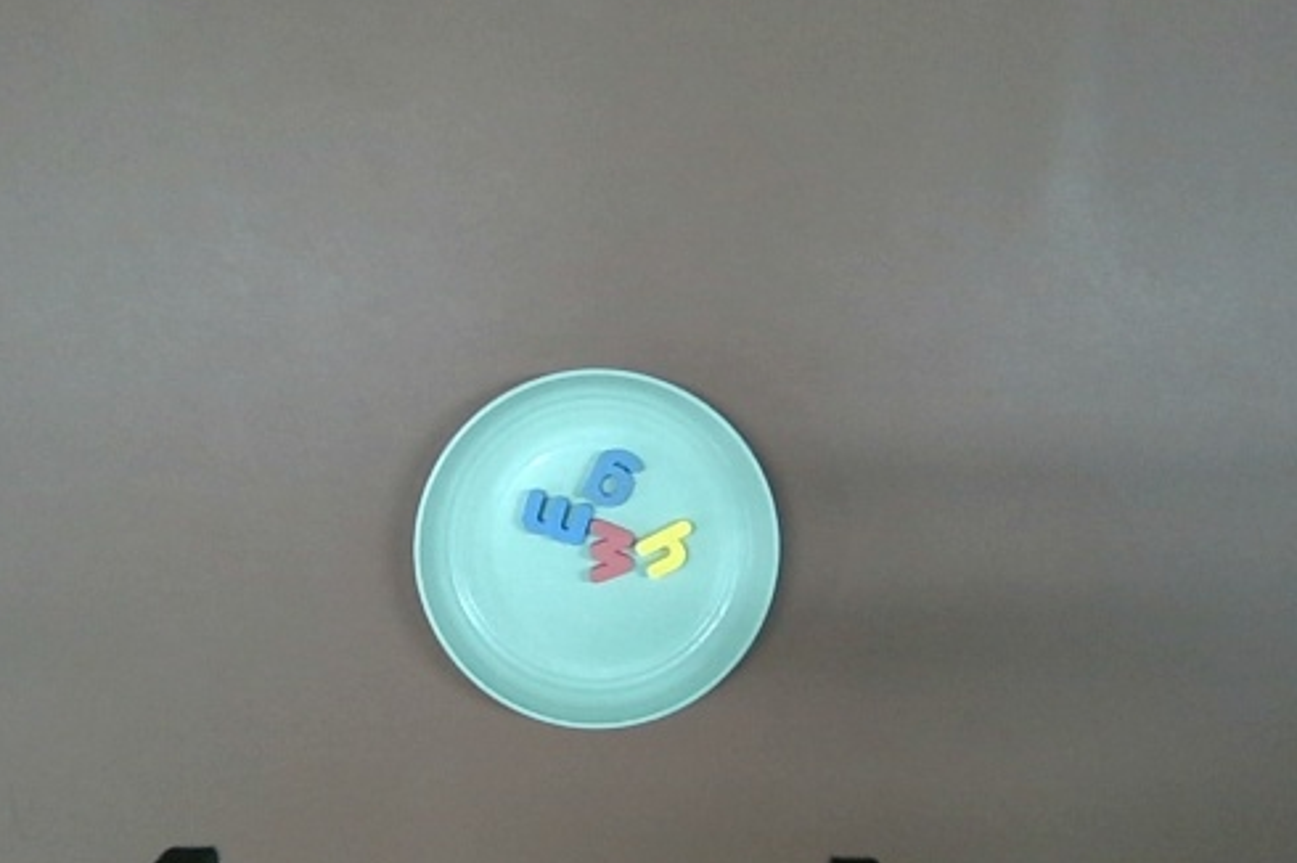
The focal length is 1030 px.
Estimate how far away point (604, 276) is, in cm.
56.8
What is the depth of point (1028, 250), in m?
0.57
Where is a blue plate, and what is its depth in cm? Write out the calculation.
Location: (586, 647)
Edges: (414, 549), (776, 549)
Apparent span = 776 - 414 = 362 px
Actual span ≈ 20.0 cm
Depth = focal length · actual span / apparent span = 1030 · 20.0 / 362 = 56.9 cm
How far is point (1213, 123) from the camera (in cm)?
56.3
